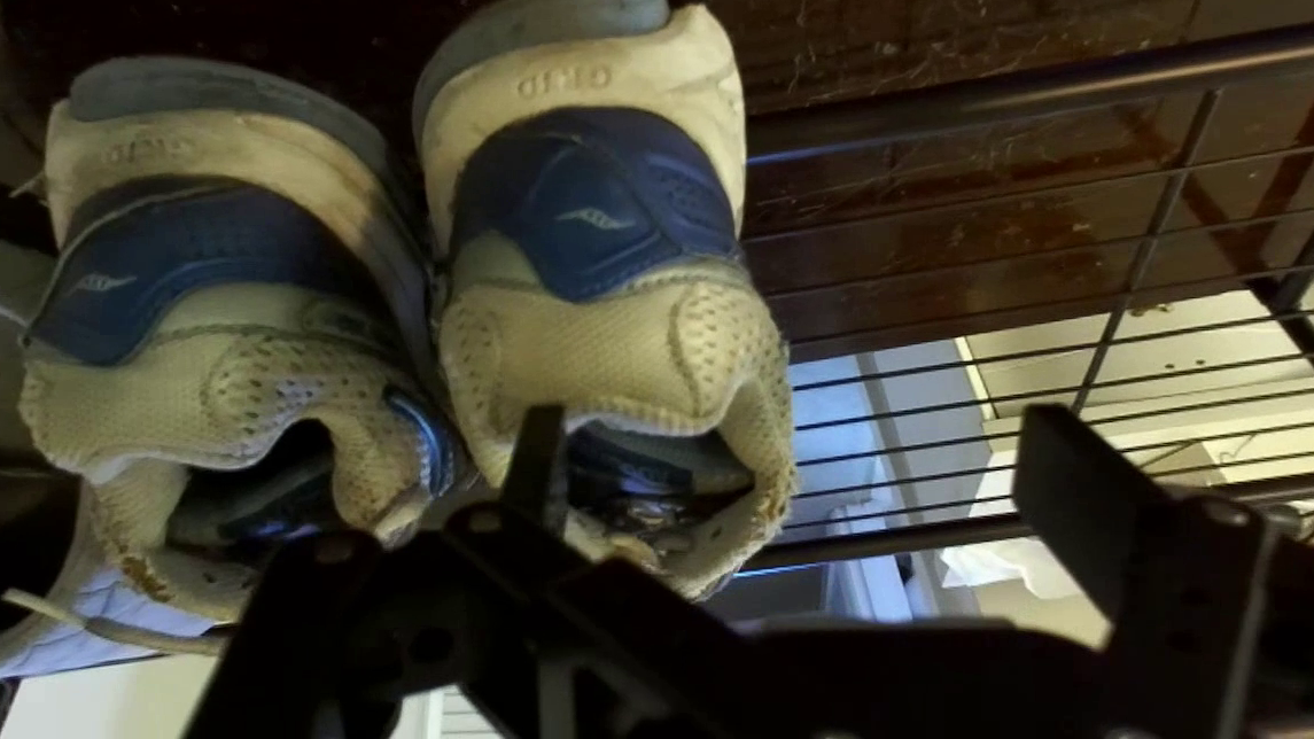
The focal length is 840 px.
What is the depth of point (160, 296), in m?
0.174
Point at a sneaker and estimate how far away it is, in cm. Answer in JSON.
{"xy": [232, 373], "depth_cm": 17.3}
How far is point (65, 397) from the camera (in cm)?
16.6
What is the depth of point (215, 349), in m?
0.173
